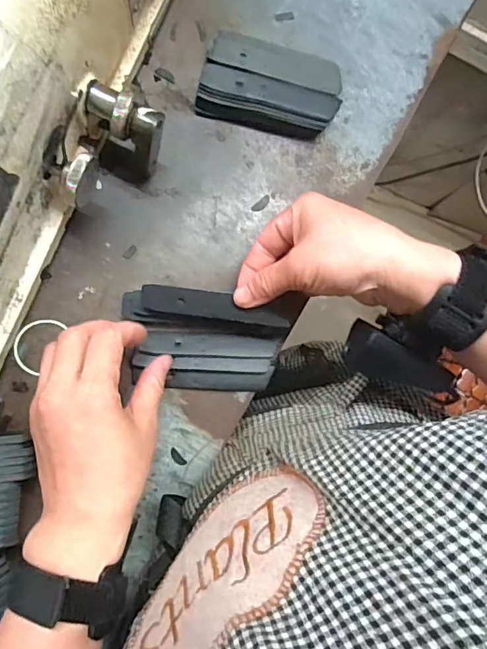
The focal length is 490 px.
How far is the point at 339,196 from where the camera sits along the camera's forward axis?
388 millimetres

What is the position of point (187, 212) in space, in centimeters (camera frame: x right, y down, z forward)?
(-4.3, -8.6, 37.2)

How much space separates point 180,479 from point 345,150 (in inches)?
11.27

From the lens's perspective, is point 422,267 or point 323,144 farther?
point 323,144

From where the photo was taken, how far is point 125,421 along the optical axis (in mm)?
274

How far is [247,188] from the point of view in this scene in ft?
1.24

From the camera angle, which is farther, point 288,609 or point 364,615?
point 288,609

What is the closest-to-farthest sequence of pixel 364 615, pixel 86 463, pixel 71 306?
pixel 364 615 < pixel 86 463 < pixel 71 306

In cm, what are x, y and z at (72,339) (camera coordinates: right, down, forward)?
(-10.4, 0.9, 29.6)

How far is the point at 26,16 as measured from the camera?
24.4cm

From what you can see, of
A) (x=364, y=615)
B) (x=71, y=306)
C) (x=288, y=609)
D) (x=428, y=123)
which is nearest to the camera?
(x=364, y=615)

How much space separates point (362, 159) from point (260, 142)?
8.3 cm

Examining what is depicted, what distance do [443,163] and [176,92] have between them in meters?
0.79

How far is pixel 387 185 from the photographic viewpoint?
117.9 centimetres

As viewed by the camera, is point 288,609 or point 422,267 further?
point 422,267

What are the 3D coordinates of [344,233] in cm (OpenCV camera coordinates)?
(5.9, -5.4, 28.6)

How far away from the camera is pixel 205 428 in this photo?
36.6cm

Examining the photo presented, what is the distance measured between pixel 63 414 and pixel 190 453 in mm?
125

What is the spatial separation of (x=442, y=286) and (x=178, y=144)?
8.81 inches

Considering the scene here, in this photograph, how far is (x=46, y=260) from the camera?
0.35 meters

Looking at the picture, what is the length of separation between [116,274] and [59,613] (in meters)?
0.22

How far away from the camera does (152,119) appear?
315 millimetres

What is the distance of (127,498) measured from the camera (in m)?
0.27
